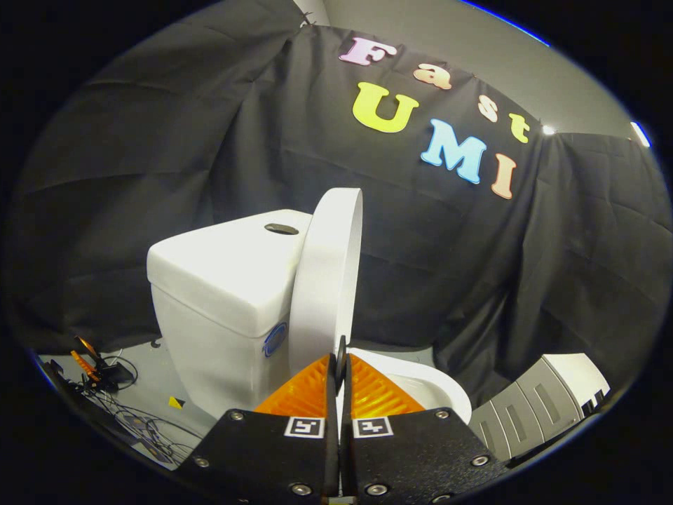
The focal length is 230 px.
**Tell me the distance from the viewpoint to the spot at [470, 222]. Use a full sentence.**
From the viewpoint of this photo, the spot at [470, 222] is 1010 mm away.

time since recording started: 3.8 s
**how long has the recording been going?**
3.8 s

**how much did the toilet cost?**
can't tell that from the photo.

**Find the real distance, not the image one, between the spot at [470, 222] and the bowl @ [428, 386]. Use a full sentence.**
A straight line from the spot at [470, 222] to the bowl @ [428, 386] would be 916 mm long.

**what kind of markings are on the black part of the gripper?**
it has two square black and white tags that look like printed codes.

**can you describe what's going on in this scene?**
a gripper with orange fingers is in front of a white toilet with its lid up. black cloth hangs behind it with colorful letters stuck on, and there are some cables on the floor to the left.

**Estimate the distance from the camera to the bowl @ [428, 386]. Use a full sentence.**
From the viewpoint of this photo, the bowl @ [428, 386] is 470 mm away.

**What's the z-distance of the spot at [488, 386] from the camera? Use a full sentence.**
The spot at [488, 386] sits 842 mm from the camera.

